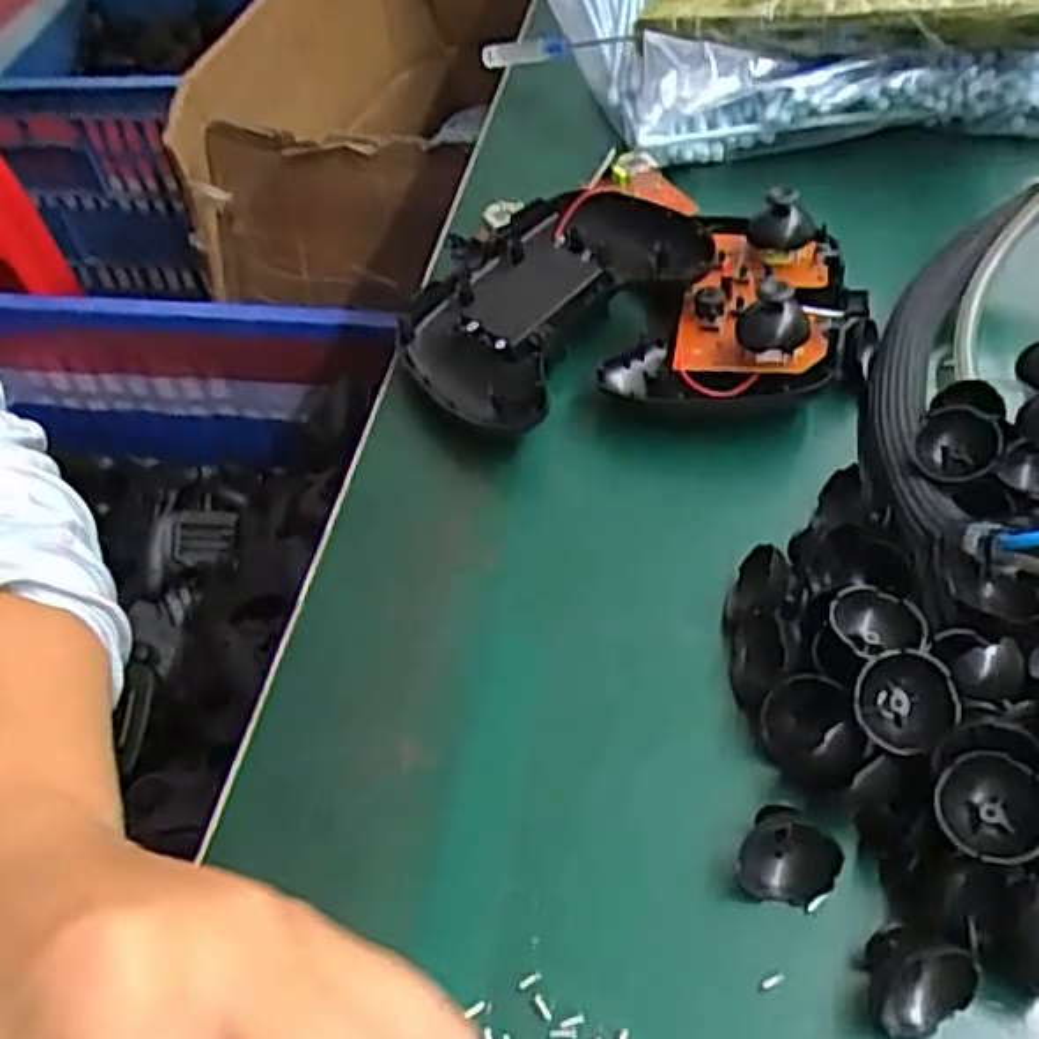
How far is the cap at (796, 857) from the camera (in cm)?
27.4
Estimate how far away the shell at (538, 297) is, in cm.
41.6
